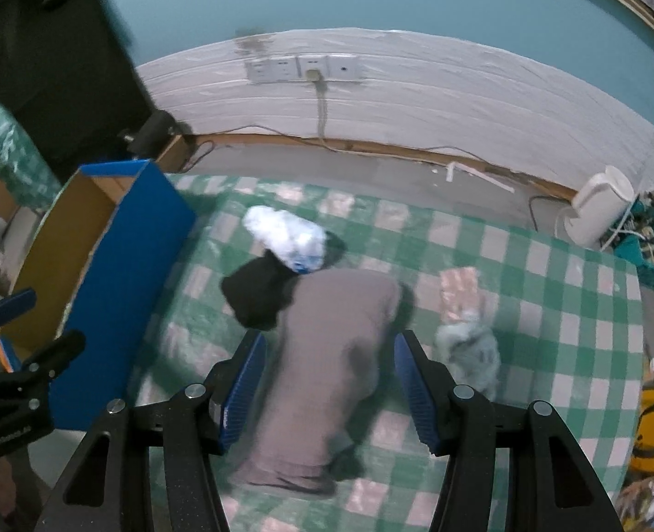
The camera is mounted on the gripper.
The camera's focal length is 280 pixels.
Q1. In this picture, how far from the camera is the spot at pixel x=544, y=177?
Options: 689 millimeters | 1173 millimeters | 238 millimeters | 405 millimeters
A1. 689 millimeters

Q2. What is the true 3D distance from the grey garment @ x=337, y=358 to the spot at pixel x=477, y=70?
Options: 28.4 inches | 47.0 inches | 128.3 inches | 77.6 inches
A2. 28.4 inches

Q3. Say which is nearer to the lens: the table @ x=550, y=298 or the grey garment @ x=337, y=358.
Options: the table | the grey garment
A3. the grey garment

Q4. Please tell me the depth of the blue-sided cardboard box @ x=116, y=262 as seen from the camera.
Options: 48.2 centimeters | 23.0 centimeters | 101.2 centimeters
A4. 23.0 centimeters

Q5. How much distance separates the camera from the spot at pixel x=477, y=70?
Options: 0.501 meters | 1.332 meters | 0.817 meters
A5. 0.501 meters

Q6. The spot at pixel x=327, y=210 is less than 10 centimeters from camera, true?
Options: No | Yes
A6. No

